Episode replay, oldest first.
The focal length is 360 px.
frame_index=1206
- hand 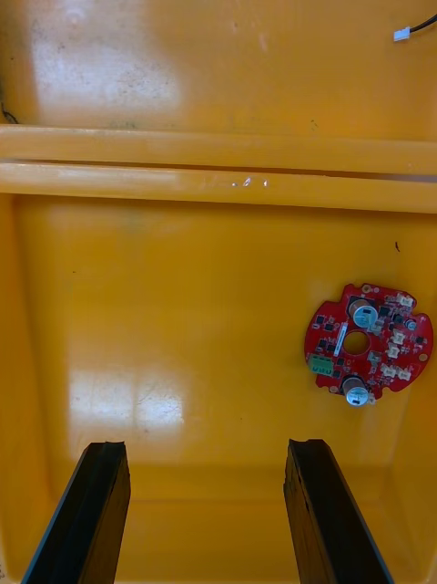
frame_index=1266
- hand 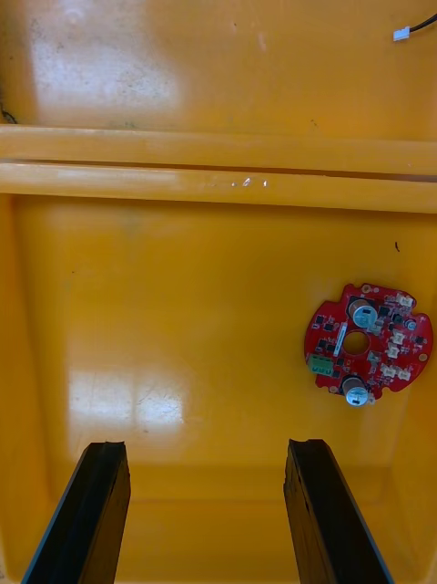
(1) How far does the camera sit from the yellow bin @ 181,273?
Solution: about 10.1 inches
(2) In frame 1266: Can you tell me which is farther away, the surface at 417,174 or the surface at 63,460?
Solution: the surface at 63,460
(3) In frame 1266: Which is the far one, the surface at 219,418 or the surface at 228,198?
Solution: the surface at 219,418
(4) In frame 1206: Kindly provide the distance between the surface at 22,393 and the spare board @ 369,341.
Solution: about 10.2 inches
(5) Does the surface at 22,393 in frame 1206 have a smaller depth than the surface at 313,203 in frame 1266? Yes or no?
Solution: no
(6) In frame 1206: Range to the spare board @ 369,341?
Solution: about 10.5 inches
